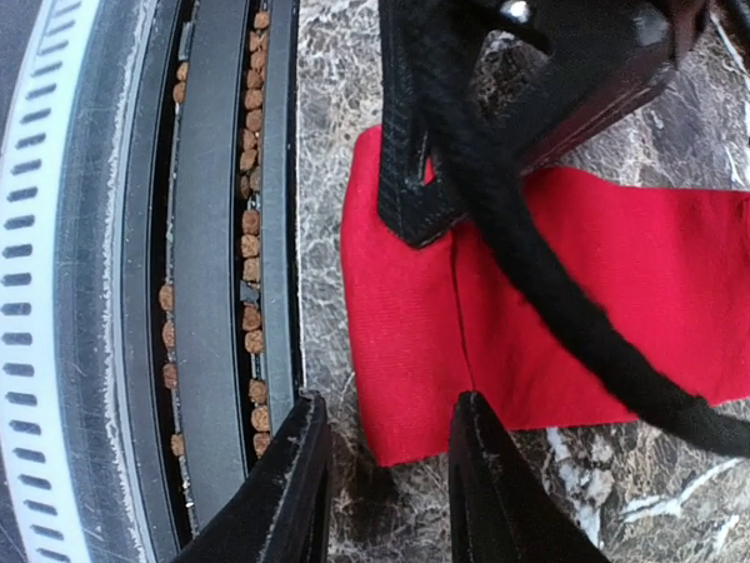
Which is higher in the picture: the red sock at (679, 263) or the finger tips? The red sock at (679, 263) is higher in the picture.
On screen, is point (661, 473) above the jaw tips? No.
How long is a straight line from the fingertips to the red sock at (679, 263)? 108 millimeters from the fingertips.
